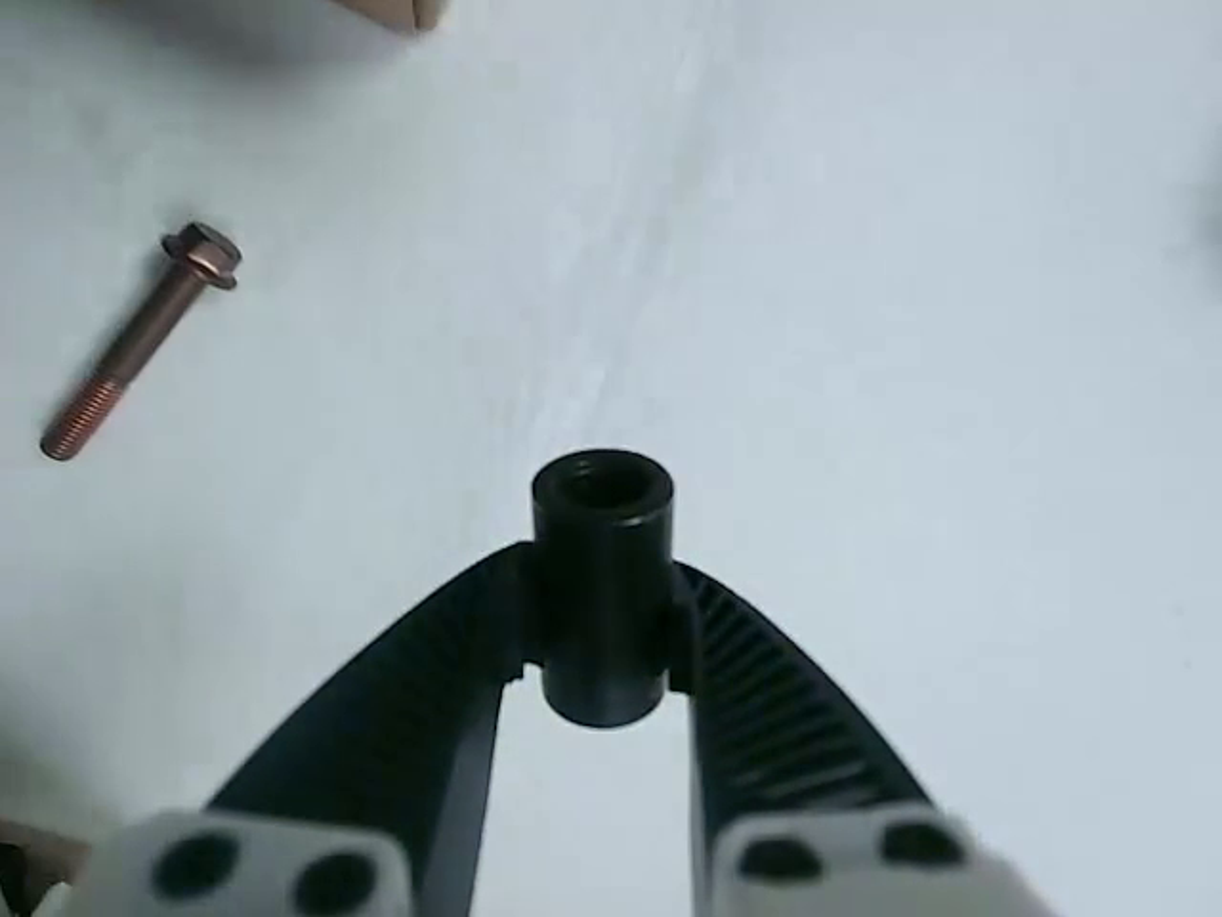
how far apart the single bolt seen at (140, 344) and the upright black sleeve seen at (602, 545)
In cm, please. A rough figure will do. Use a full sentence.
Taking depth into account, the single bolt seen at (140, 344) and the upright black sleeve seen at (602, 545) are 17 centimeters apart.
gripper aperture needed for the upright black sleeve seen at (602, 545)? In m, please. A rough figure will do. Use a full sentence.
The upright black sleeve seen at (602, 545) is approximately 0.02 meters in width.
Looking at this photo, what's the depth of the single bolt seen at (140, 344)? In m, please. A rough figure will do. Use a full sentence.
Along the camera's viewing axis, the single bolt seen at (140, 344) is 0.22 meters out.
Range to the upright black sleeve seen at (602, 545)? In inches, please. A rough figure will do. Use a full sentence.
The range from the camera to the upright black sleeve seen at (602, 545) is 4 inches.
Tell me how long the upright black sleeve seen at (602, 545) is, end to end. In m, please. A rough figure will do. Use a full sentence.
The actual length of the upright black sleeve seen at (602, 545) is close to 0.04 meters.
